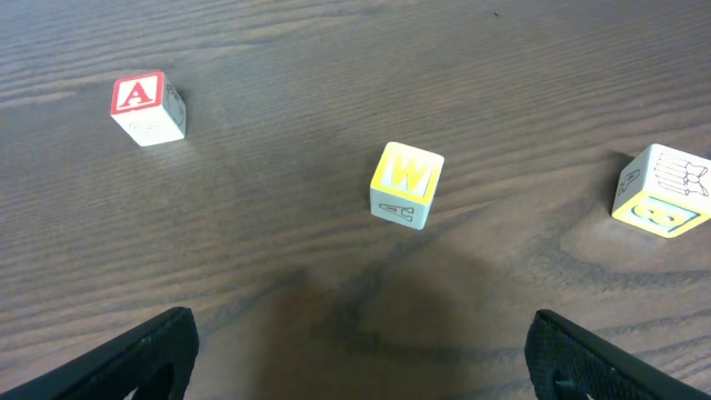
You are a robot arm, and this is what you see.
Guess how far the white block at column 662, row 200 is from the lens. 166 millimetres
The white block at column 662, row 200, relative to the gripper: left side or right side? right
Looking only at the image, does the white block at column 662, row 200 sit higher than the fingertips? yes
